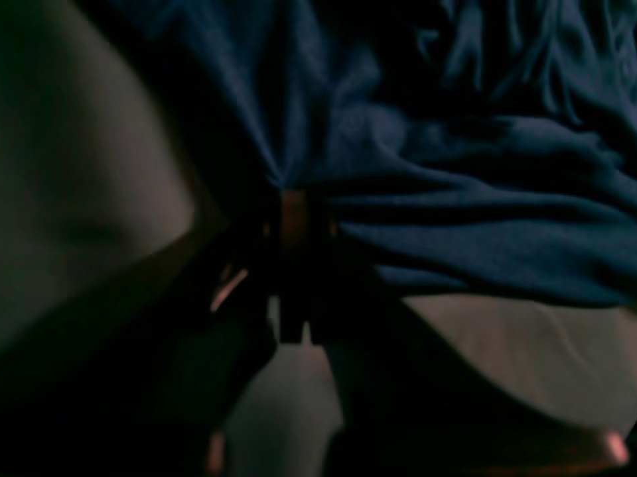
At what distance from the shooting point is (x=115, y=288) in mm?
88

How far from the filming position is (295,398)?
0.12 meters

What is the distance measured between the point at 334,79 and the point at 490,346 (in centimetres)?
13.9

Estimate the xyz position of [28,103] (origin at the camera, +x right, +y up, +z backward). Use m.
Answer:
(-0.069, 0.032, -0.079)

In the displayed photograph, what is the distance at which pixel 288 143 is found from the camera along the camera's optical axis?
4.75 inches

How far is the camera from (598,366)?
0.763ft

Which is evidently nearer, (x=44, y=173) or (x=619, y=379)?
(x=44, y=173)

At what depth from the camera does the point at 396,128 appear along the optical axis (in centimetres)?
15.1

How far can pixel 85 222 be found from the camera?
85 mm

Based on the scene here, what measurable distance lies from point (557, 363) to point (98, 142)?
0.24m

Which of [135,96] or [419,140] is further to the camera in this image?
[419,140]

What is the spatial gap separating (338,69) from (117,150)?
0.08m

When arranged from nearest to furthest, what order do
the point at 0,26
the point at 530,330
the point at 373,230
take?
1. the point at 0,26
2. the point at 373,230
3. the point at 530,330

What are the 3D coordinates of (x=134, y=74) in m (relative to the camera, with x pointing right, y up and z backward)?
(-0.050, 0.045, -0.094)

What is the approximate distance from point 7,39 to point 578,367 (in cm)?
29.1

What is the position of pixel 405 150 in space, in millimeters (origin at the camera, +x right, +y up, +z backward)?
(35, 36, -153)

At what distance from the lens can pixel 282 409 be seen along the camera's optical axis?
0.11m

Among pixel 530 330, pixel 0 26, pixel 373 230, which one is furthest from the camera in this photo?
pixel 530 330

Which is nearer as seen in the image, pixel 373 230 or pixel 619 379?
pixel 373 230

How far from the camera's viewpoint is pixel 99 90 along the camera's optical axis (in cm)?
8.9

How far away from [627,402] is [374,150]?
260 millimetres

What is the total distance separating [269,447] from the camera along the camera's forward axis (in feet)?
0.36

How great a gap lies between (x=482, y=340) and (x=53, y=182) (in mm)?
177
